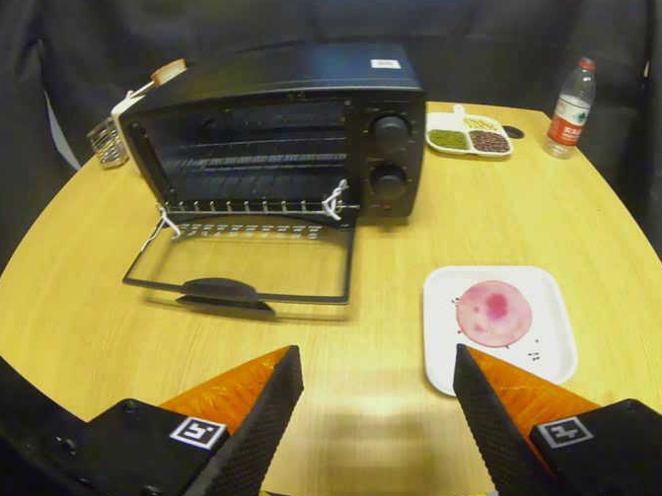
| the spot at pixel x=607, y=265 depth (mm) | 278 |
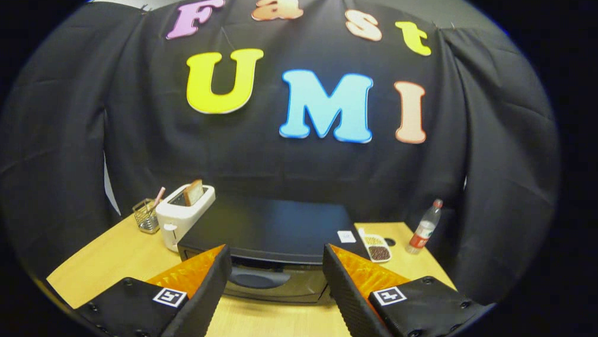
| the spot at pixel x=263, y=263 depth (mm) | 258 |
